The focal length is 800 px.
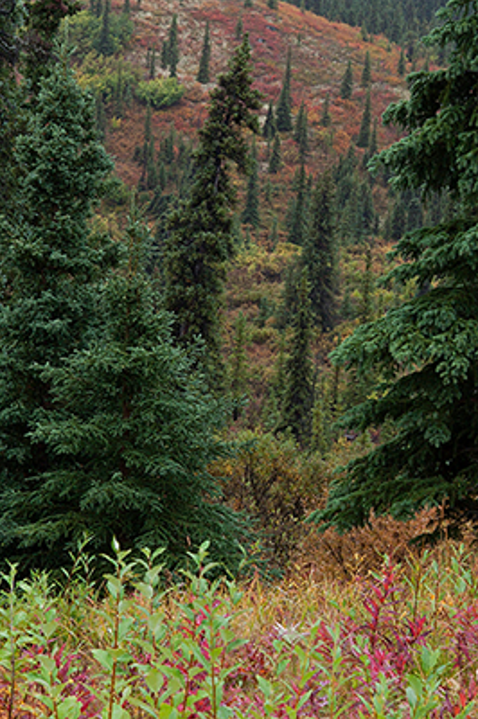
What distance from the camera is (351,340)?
922cm

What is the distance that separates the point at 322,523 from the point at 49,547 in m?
3.90

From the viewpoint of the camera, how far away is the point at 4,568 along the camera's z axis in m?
11.4

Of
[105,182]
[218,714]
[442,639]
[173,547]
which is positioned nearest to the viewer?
[218,714]

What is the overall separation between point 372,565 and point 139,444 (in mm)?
3622

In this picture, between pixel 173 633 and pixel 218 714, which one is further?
pixel 173 633

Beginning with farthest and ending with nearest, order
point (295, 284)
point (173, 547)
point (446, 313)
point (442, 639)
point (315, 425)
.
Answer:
point (295, 284)
point (315, 425)
point (173, 547)
point (446, 313)
point (442, 639)

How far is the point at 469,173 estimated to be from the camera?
895 centimetres

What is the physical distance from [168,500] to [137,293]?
9.87ft

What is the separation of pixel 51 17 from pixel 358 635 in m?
19.7

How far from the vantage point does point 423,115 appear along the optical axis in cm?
1007

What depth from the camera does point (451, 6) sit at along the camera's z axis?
954cm

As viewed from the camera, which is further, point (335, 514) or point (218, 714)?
point (335, 514)

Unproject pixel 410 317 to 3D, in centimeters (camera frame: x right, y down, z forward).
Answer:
(188, -44, 915)

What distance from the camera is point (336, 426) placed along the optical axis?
883 cm

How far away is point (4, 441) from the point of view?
12780mm

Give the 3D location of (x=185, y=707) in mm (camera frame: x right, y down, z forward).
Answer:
(-223, 1476, 3247)

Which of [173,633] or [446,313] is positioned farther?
[446,313]

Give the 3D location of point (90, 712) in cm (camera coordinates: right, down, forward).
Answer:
(-69, 164, 351)

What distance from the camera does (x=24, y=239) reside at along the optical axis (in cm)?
1343

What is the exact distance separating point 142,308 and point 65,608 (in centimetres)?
634

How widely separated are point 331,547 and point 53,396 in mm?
6355

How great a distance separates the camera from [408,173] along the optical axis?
9.83 m
